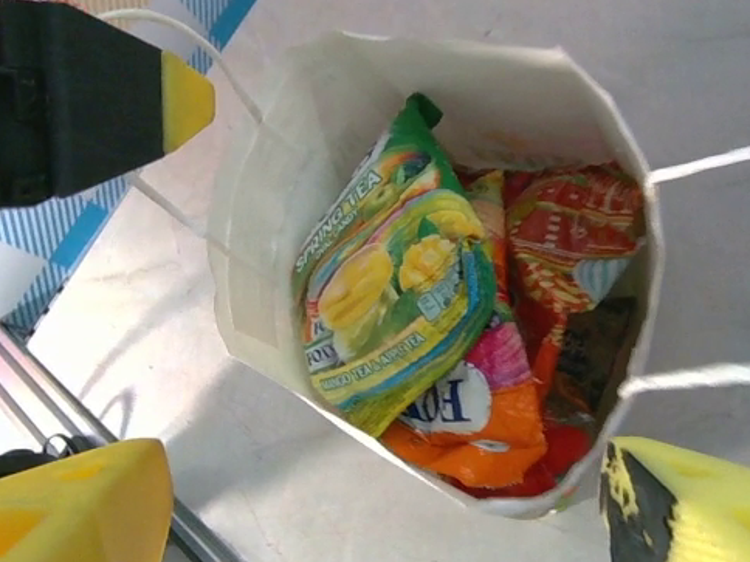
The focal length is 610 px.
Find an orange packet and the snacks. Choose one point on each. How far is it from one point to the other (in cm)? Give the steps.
Orange packet: at (471, 420), depth ~ 27.2 cm
Snacks: at (462, 332), depth ~ 25.5 cm
Offset across the image ~ 4.3 cm
Depth offset = 27.2 - 25.5 = 1.7 cm
Total distance = sqrt(offset across the image**2 + depth offset**2) = sqrt(4.3**2 + 1.7**2) = 4.6 cm
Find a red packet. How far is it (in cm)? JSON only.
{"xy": [578, 228], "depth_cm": 27.6}
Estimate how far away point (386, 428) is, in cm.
30.7
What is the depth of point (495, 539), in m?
0.420
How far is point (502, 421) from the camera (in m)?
0.264
